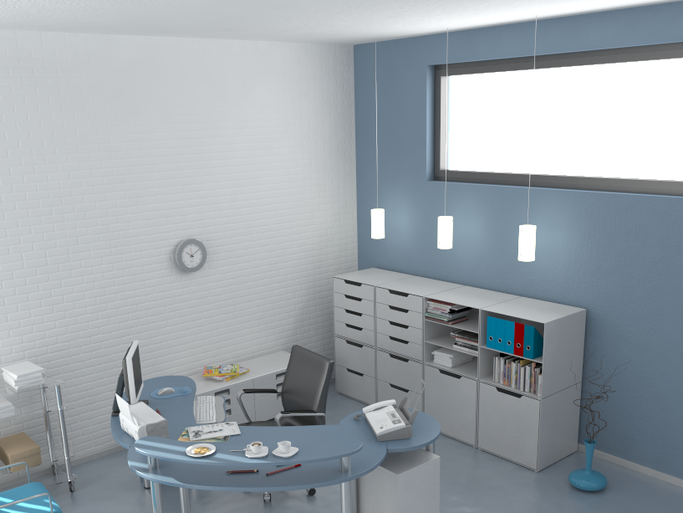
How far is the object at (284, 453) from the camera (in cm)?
387.0
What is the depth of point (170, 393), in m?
5.166
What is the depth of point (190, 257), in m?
6.111
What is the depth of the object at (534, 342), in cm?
537.8
